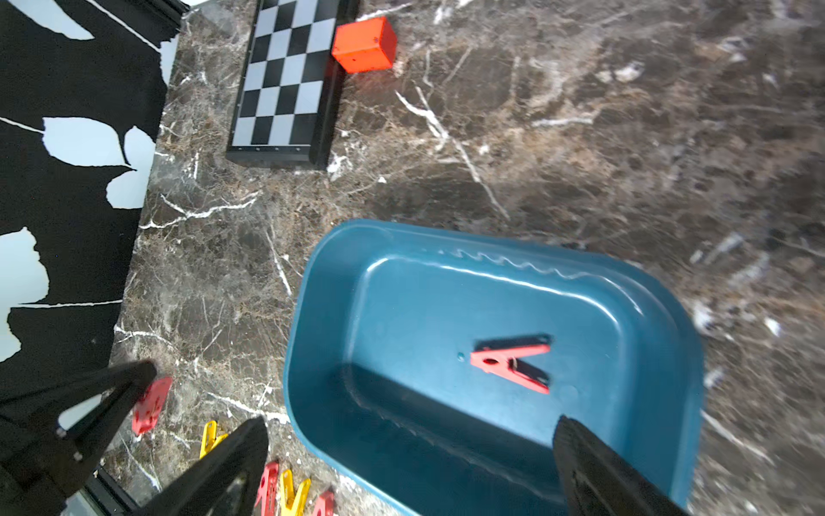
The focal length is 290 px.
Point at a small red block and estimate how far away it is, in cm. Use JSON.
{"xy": [365, 41], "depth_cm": 28.1}
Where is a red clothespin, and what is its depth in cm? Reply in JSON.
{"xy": [150, 403], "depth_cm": 23.4}
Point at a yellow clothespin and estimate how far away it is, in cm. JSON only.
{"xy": [285, 482], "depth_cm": 29.1}
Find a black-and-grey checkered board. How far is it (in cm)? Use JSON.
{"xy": [293, 35], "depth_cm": 32.5}
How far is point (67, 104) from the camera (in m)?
0.445
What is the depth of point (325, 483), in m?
0.281
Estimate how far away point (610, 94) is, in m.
0.215
